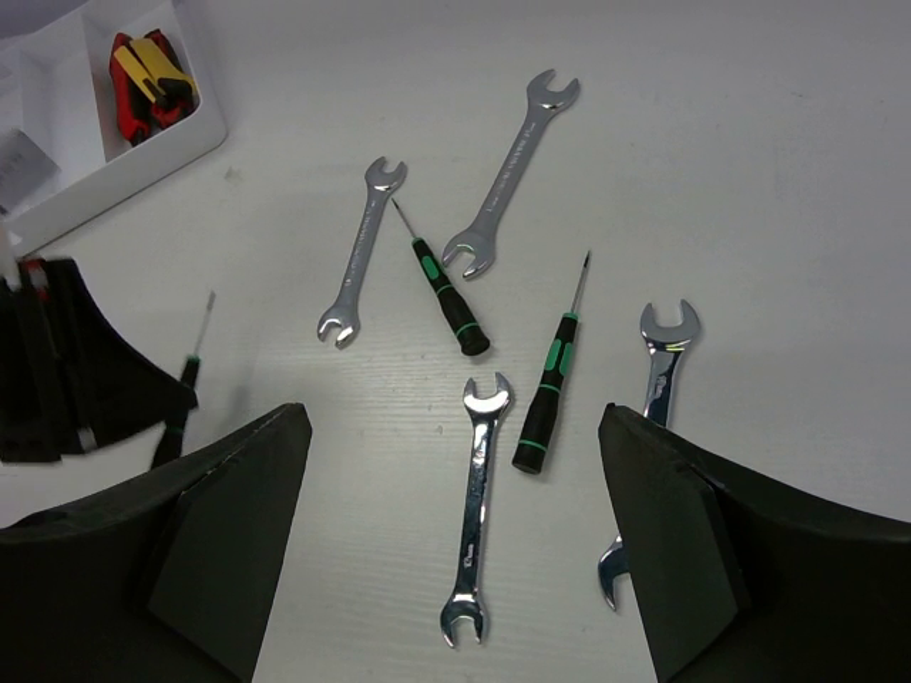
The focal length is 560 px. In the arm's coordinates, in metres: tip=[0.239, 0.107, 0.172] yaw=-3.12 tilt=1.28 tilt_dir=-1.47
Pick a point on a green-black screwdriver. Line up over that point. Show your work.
Green-black screwdriver: at (545, 404)
Spot straight below the gripper: (540, 503)
Error right in the picture ≈ 0.008 m
Error up in the picture ≈ 0.052 m
Picture right, in the arm's axes = (cos(yaw), sin(yaw)) = (cos(-3.12), sin(-3.12)) = (-1.000, -0.022)
Picture up, in the arm's axes = (-sin(yaw), cos(yaw)) = (0.022, -1.000)
Move = error right × picture right + error up × picture up = 0.008 × (-1.000, -0.022) + 0.052 × (0.022, -1.000) = (-0.007, -0.052) m
New position = tip + move = (0.239, 0.107) + (-0.007, -0.052) = (0.232, 0.055) m
Length of the move = √((-0.007)² + (-0.052)²) = 0.052 m
Lined up before moving (within 0.02 m)? 0.052 ≥ 0.02, so no
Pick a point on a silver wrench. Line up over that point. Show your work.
Silver wrench: at (486, 411)
Spot straight below the gripper: (540, 503)
Error right in the picture ≈ -0.028 m
Error up in the picture ≈ 0.053 m
Picture right, in the arm's axes = (cos(yaw), sin(yaw)) = (cos(-3.12), sin(-3.12)) = (-1.000, -0.022)
Picture up, in the arm's axes = (-sin(yaw), cos(yaw)) = (0.022, -1.000)
Move = error right × picture right + error up × picture up = -0.028 × (-1.000, -0.022) + 0.053 × (0.022, -1.000) = (0.029, -0.052) m
New position = tip + move = (0.239, 0.107) + (0.029, -0.052) = (0.268, 0.055) m
Length of the move = √(0.029² + (-0.052)²) = 0.060 m
Lined up before moving (within 0.02 m)? 0.060 ≥ 0.02, so no
